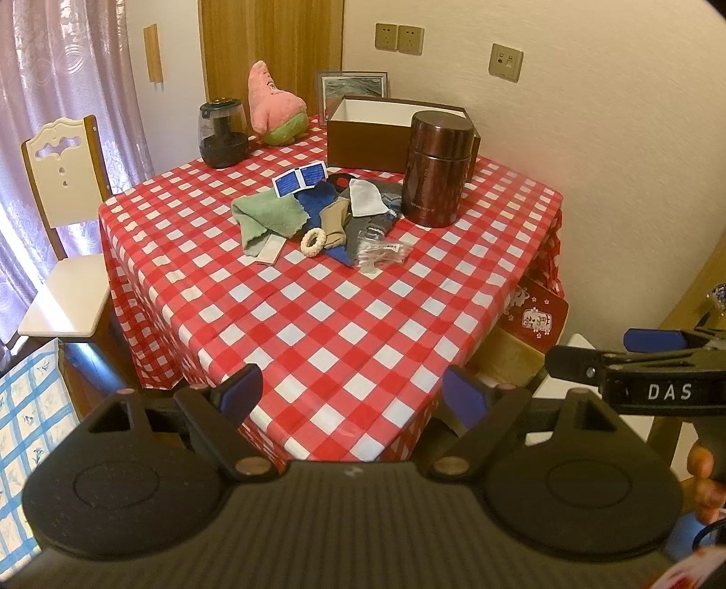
The actual distance between the surface at column 426, row 251 and the surface at column 290, row 328 is close to 26 cm.
The vector from the surface at column 236, row 337 to the surface at column 599, row 60 has a length of 92 cm.
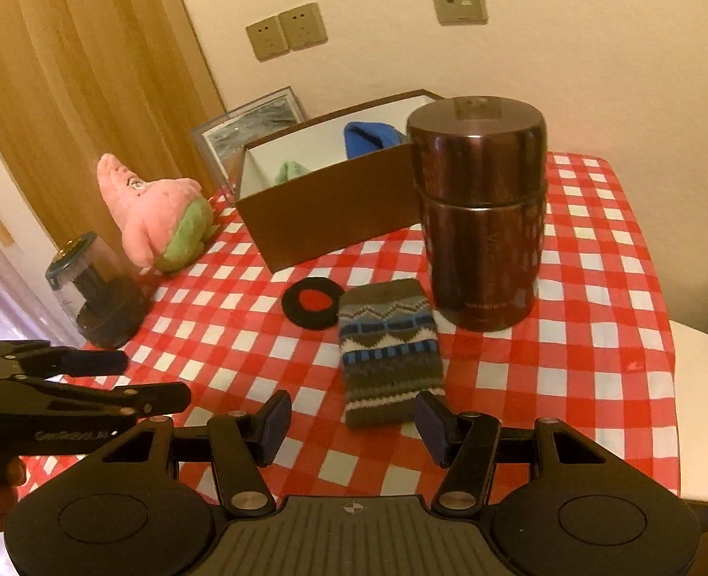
The actual distance between the surface at column 185, row 269 and the surface at column 390, row 201 is close to 34 cm.
The vector from the surface at column 136, row 177 to the surface at column 91, row 210 has a length of 10 cm.
